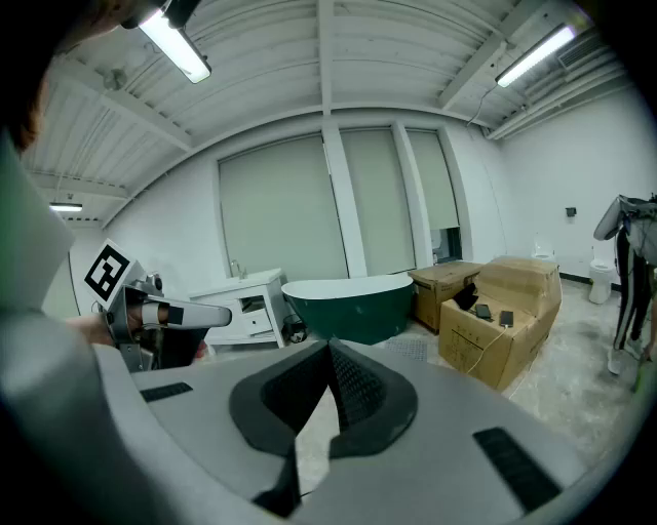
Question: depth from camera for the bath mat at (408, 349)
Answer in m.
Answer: approx. 1.13 meters

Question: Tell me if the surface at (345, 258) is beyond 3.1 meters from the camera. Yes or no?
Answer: no

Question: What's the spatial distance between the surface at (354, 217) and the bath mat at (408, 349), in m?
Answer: approx. 1.44 meters

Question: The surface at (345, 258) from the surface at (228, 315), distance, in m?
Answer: approx. 1.80 meters

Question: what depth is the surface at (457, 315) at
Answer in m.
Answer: approx. 0.77 meters

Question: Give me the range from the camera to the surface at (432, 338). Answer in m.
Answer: approx. 1.16 meters

